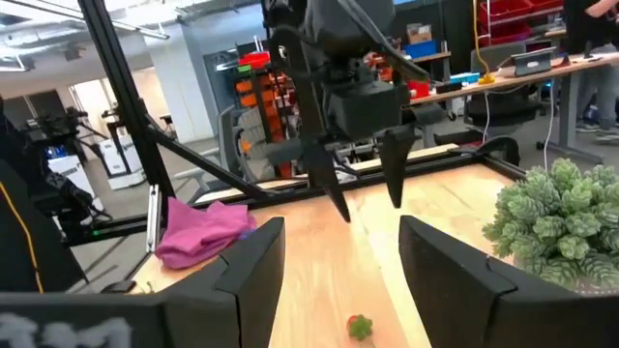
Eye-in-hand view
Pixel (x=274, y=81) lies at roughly 2.54 m from the camera.
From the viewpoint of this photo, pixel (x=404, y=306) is 0.36 m away.
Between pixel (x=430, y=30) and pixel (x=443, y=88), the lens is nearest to pixel (x=443, y=88).
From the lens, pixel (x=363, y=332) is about 0.33 m away.
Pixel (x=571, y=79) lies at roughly 2.58 m from the camera.
